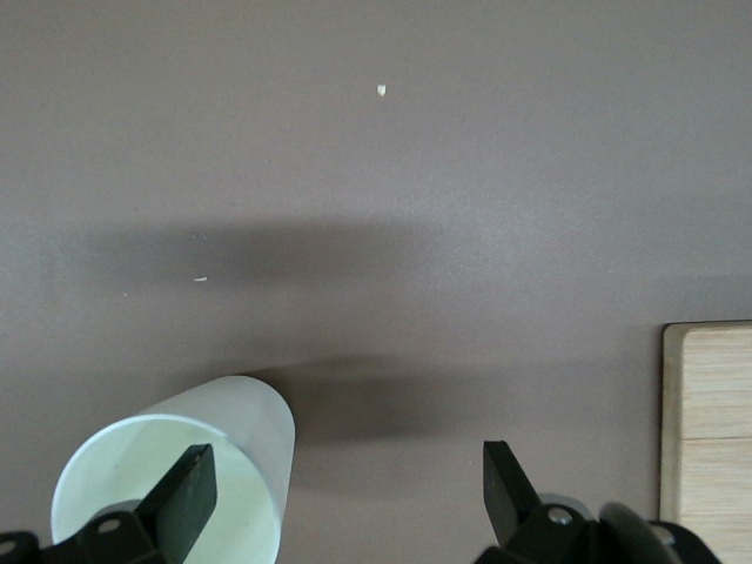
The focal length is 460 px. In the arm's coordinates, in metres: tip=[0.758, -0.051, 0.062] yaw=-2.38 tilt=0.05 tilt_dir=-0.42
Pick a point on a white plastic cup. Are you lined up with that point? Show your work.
White plastic cup: pixel (236, 414)
Spot straight below the gripper: (358, 394)
Gap right in the image ≈ -0.042 m
Gap up in the image ≈ 0.012 m (measured in the arm's xy plane; from this camera angle, the point appears below the landing spot)
Image right, in the arm's axes = (cos(yaw), sin(yaw)) = (cos(-2.38), sin(-2.38)) = (-0.724, -0.690)
Image up, in the arm's axes = (-sin(yaw), cos(yaw)) = (0.690, -0.724)
Move = gap right · image right + gap up · image up = -0.042 · (-0.724, -0.690) + 0.012 · (0.690, -0.724) = (0.039, 0.020) m
Target = tip + move = (0.758, -0.051) + (0.039, 0.020) = (0.797, -0.031) m
Length of the move = √(0.039² + 0.020²) = 0.044 m
Lined up (within 0.02 m)? 0.044 ≥ 0.02, so no
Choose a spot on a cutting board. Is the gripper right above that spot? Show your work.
Cutting board: pixel (706, 441)
Spot straight below the gripper: (358, 394)
Gap right in the image ≈ 0.165 m
Gap up in the image ≈ -0.021 m
Image right, in the arm's axes = (cos(yaw), sin(yaw)) = (cos(-2.38), sin(-2.38)) = (-0.724, -0.690)
Image up, in the arm's axes = (-sin(yaw), cos(yaw)) = (0.690, -0.724)
Move = gap right · image right + gap up · image up = 0.165 · (-0.724, -0.690) + (-0.021) · (0.690, -0.724) = (-0.134, -0.099) m
Target = tip + move = (0.758, -0.051) + (-0.134, -0.099) = (0.624, -0.150) m
Length of the move = √((-0.134)² + (-0.099)²) = 0.167 m
Lined up (within 0.02 m)? 0.167 ≥ 0.02, so no
